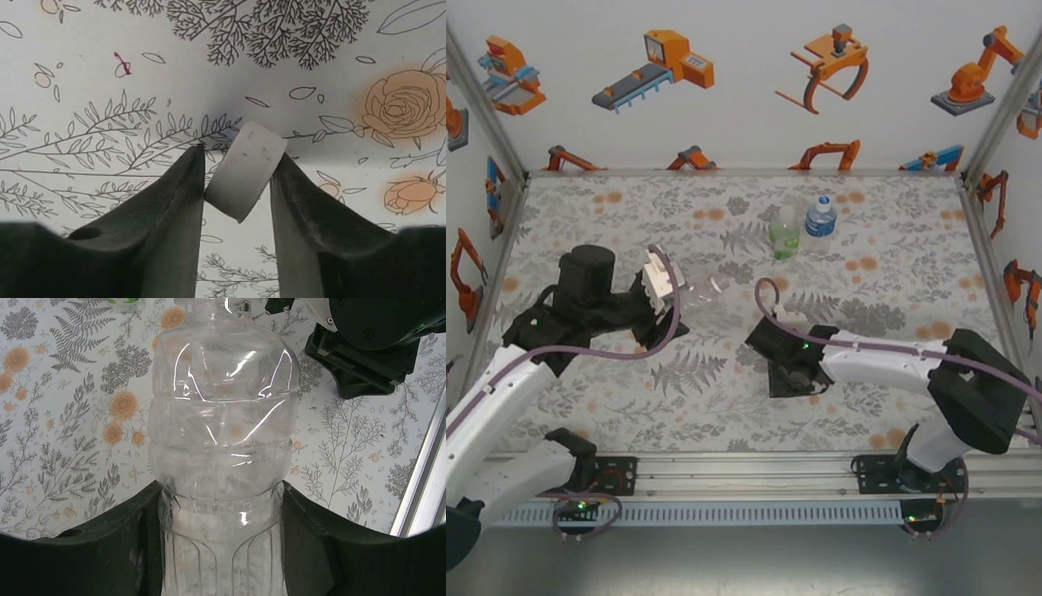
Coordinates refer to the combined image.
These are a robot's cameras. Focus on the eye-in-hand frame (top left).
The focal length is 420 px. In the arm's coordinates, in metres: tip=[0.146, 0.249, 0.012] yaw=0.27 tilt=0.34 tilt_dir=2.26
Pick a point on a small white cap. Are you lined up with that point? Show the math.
Small white cap: pixel (248, 148)
Spot straight below the gripper: (236, 157)
Offset right in the image ~ 0.005 m
Offset up in the image ~ 0.015 m
Image right, in the arm's axes = (cos(yaw), sin(yaw)) = (cos(0.27), sin(0.27)) = (0.964, 0.267)
Image up, in the arm's axes = (-sin(yaw), cos(yaw)) = (-0.267, 0.964)
Move = offset right * image right + offset up * image up = 0.005 * (0.964, 0.267) + 0.015 * (-0.267, 0.964) = (0.001, 0.016) m
Target = tip + move = (0.146, 0.249) + (0.001, 0.016) = (0.147, 0.265) m
Length of the move = sqrt(0.001**2 + 0.016**2) = 0.016 m
Lined up (within 0.02 m)? 0.016 < 0.02, so yes
